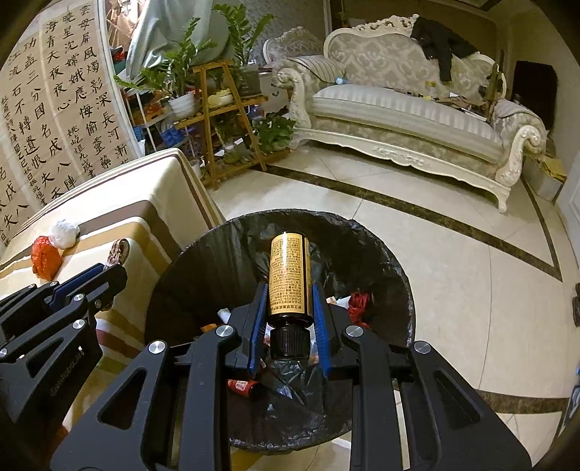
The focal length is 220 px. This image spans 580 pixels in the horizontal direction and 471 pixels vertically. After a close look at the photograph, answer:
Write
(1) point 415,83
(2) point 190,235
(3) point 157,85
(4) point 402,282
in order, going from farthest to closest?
(1) point 415,83
(3) point 157,85
(2) point 190,235
(4) point 402,282

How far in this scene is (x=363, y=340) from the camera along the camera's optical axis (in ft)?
0.24

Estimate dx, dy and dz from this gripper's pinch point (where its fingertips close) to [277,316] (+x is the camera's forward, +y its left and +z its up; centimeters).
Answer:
(-2.7, 0.8, -0.3)

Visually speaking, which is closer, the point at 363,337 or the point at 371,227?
the point at 363,337

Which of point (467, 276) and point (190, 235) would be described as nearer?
point (190, 235)

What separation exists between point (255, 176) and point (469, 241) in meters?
1.33

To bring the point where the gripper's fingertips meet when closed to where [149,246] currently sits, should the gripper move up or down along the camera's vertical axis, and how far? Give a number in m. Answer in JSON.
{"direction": "up", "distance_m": 0.024}

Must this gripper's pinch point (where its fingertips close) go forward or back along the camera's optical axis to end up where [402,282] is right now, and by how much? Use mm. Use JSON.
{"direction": "forward", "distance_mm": 65}

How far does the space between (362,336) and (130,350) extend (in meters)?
0.18

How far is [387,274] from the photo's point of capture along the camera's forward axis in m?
0.21

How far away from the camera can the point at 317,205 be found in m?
1.15

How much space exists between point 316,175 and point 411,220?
637 mm

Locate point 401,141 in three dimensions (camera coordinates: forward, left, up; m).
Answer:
(1.150, -0.669, 0.564)

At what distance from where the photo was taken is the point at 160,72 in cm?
84.9

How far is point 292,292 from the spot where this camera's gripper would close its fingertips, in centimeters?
2.4

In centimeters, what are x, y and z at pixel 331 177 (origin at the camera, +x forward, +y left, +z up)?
(131.7, -25.0, 34.5)

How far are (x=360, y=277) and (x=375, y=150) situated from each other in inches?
50.01

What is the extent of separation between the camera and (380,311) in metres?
0.22

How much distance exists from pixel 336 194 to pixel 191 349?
119.7 centimetres

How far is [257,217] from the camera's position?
293 millimetres

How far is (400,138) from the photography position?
1.14m

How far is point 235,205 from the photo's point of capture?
48.02 inches

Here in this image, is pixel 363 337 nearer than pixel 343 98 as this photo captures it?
Yes

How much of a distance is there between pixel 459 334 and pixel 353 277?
0.71 m

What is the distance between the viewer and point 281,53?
2183mm

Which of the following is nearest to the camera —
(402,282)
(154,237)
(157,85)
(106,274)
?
(106,274)

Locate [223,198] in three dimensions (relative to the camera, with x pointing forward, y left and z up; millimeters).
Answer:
(1276, 401, 212)
